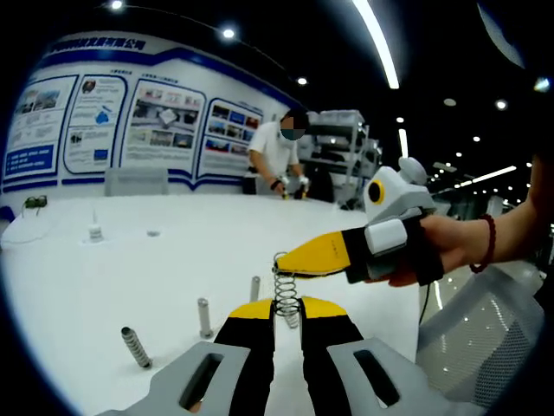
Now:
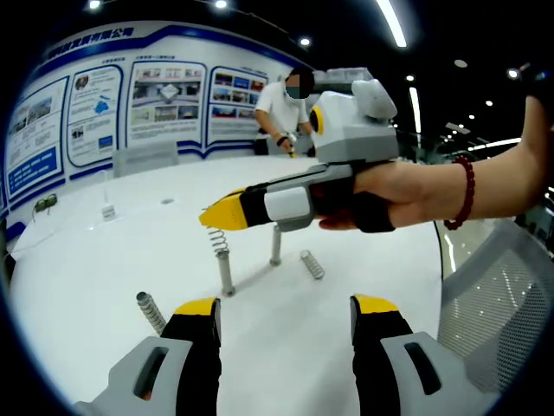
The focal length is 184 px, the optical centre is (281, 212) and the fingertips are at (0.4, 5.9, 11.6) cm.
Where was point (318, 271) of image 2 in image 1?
[293, 321]
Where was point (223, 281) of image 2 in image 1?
[202, 323]
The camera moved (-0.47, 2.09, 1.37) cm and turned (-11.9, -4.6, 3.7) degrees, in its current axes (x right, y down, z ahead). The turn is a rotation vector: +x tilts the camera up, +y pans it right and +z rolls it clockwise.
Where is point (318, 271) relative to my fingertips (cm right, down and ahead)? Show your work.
Match in image 1: (293, 321)
Lens distortion: too large to triangulate
Estimated depth ≈ 23.4 cm
Right of the camera ≈ 4.9 cm
Down from the camera ≈ 7.9 cm
Offset = (right, down, depth) − fingertips = (4.9, 7.9, 23.4) − (0.4, 5.9, 11.6) = (4.5, 2.0, 11.8) cm
Between the fingers? no
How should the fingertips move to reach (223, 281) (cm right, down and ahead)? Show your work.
Match in image 1: (202, 323)
Lens distortion: too large to triangulate
Estimated depth ≈ 18.3 cm
Right of the camera ≈ -6.3 cm
Down from the camera ≈ 7.5 cm
Offset = (right, down, depth) − fingertips = (-6.3, 7.5, 18.3) − (0.4, 5.9, 11.6) = (-6.7, 1.6, 6.7) cm
Between the fingers? no
